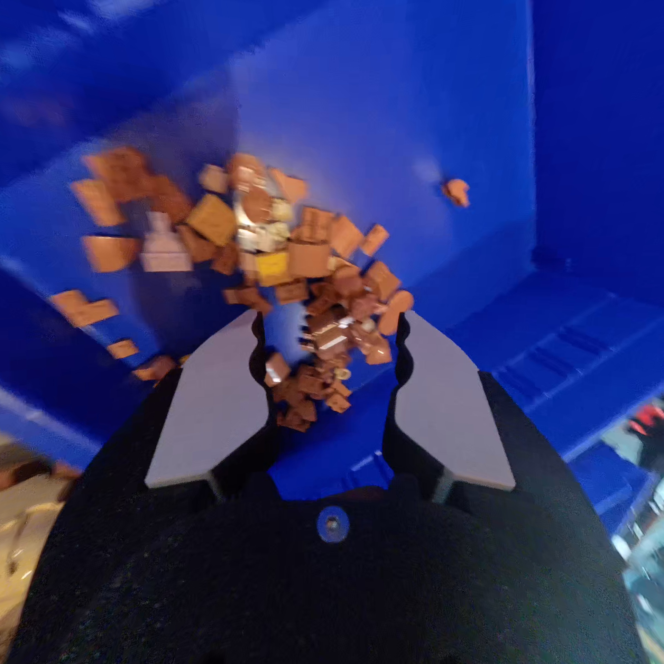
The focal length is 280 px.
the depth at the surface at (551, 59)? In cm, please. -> 14 centimetres
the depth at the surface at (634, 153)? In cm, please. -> 13 centimetres
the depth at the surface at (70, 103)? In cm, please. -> 8 centimetres
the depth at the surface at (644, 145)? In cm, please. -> 13 centimetres
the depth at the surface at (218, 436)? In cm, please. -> 7 centimetres
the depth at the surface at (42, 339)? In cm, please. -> 11 centimetres
